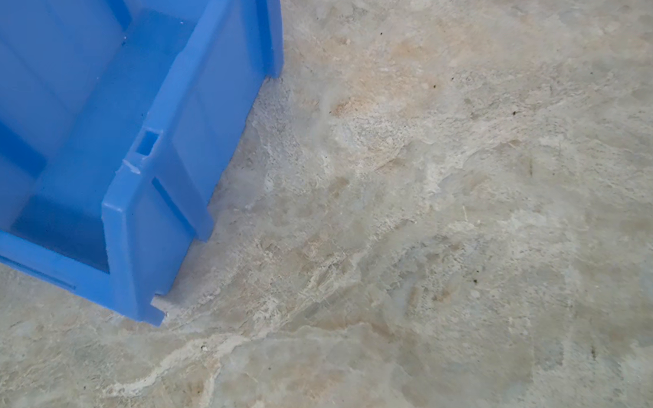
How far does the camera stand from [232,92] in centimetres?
26.1

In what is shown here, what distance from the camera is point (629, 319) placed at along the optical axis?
26.2 centimetres

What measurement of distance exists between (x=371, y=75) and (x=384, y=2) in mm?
73

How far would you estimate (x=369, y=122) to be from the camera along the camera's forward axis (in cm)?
31.1

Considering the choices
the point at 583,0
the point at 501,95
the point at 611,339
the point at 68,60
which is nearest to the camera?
the point at 611,339

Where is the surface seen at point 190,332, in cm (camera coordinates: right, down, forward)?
(-8.9, 7.8, 24.9)

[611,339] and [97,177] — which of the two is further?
[97,177]

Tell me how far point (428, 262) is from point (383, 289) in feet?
0.12

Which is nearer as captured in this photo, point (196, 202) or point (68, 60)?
point (196, 202)

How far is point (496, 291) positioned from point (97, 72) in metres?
0.34

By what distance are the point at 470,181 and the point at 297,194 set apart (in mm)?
126

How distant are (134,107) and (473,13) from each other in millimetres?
289

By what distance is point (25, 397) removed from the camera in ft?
0.76

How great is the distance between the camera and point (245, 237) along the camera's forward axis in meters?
0.27

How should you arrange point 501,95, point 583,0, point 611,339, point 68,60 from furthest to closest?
point 583,0, point 501,95, point 68,60, point 611,339

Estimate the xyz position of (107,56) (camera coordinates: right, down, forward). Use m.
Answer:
(-0.180, -0.112, 0.319)

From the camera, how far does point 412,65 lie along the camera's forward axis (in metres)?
0.33

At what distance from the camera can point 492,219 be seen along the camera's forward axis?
11.19 inches

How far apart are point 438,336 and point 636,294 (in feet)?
0.43

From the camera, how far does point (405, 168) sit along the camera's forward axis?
0.974 feet

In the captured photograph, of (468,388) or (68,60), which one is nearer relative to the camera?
(468,388)

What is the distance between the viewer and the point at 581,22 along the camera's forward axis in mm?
350

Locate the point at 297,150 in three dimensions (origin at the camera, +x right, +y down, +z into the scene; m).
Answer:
(-0.024, -0.037, 0.300)
